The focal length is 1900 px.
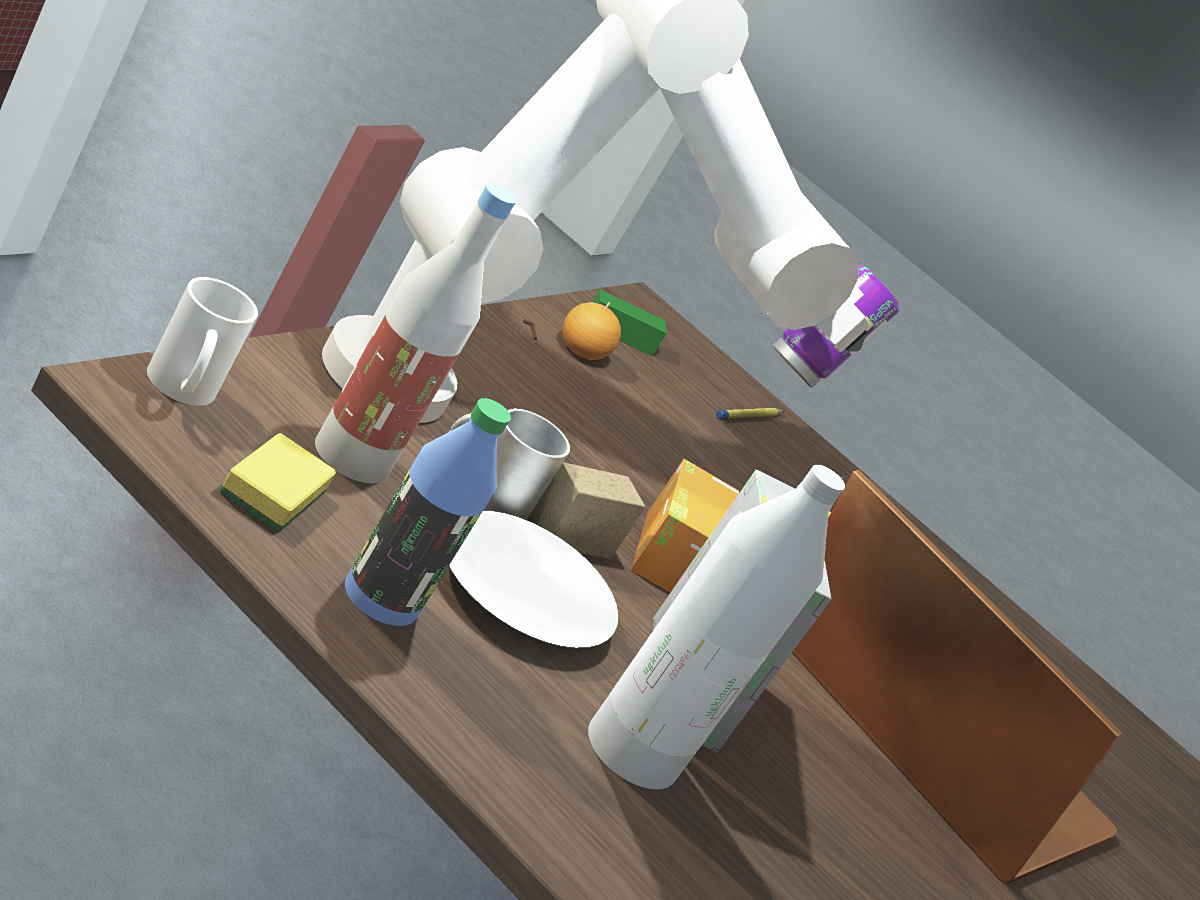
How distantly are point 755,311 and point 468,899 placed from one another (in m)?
2.835

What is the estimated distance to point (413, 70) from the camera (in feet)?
18.118

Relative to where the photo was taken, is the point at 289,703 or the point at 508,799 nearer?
the point at 508,799

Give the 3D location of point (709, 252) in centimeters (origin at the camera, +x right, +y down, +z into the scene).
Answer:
(32.1, -58.0, 557.3)

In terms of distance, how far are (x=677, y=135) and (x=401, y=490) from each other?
3544mm

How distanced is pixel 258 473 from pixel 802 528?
471 millimetres

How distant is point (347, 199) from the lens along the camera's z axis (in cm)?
351.9

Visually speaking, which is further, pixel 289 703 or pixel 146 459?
pixel 289 703

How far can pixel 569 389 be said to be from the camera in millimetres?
2118

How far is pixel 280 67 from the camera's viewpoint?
5.028 m

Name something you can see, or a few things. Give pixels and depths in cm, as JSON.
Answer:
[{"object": "box", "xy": [588, 509], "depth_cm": 180.7}, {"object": "mug", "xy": [524, 461], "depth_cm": 177.2}]

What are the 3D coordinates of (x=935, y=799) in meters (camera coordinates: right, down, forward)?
(0.317, 0.331, 1.797)

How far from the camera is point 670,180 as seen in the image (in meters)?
5.909

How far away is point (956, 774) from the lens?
1.769 metres

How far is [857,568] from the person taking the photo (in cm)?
180.6

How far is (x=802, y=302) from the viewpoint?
6.150 ft

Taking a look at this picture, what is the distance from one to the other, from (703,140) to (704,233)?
390.6 centimetres

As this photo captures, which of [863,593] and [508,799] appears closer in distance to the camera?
[508,799]
